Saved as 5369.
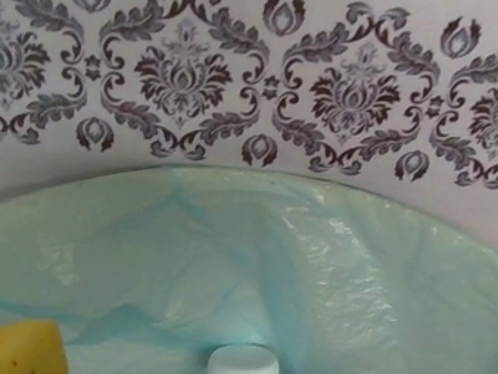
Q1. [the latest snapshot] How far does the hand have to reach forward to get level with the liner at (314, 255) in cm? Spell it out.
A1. Eleven centimetres

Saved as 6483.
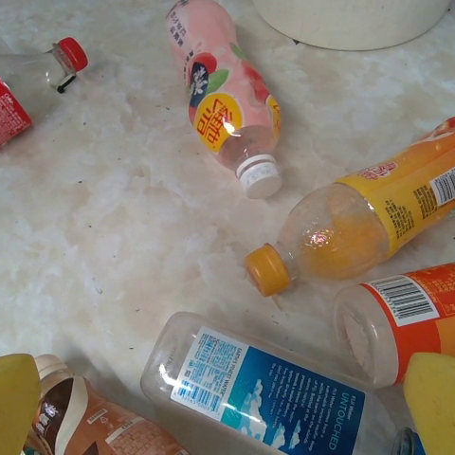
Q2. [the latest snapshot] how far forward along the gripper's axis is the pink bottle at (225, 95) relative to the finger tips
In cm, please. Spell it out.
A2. Twenty-two centimetres

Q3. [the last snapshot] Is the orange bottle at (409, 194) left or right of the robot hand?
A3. Right

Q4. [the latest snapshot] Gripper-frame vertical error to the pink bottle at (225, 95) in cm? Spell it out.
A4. Up: four centimetres

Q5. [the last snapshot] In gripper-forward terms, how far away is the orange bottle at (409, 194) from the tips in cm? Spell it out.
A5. Fifteen centimetres

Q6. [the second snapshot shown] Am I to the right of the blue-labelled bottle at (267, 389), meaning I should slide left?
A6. Nope

